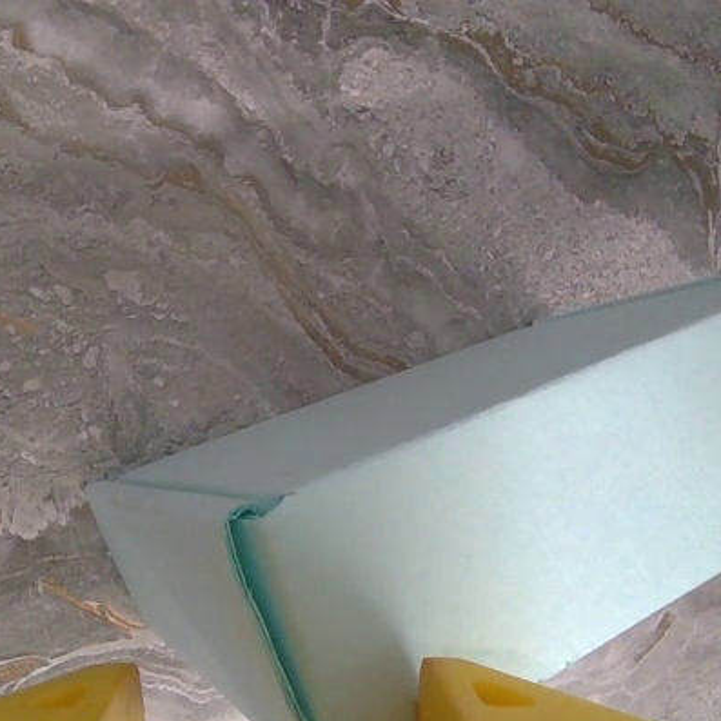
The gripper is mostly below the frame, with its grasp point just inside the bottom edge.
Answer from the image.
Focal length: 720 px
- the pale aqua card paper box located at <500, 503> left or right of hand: right
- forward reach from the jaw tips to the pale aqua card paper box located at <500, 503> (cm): 1.7
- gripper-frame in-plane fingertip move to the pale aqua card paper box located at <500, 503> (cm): 3.1 to the right, 2.1 up
